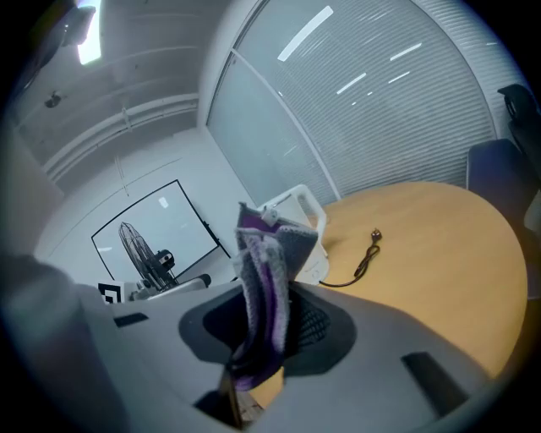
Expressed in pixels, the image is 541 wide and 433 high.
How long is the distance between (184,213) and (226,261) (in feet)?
2.387

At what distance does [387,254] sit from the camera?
10.42 inches

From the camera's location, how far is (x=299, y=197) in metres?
0.350

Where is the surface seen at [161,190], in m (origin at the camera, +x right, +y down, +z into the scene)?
(-1.156, -0.264, 1.075)

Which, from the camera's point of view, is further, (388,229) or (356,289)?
(388,229)

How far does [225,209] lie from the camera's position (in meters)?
1.550

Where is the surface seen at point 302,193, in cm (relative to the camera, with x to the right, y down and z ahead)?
(8.4, -6.3, 34.6)

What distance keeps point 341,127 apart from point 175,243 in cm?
169.0

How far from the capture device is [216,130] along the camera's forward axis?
1338mm

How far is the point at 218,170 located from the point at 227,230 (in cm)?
78.7

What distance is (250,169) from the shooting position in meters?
1.352

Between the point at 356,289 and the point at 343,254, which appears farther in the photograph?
the point at 343,254

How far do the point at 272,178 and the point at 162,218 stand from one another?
1200mm

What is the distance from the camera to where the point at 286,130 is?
84.0 centimetres

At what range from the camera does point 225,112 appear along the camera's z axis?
1.085 meters

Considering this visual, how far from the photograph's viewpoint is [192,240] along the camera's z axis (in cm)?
121.0

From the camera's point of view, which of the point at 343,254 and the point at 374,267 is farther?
the point at 343,254

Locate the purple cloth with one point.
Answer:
(264,287)
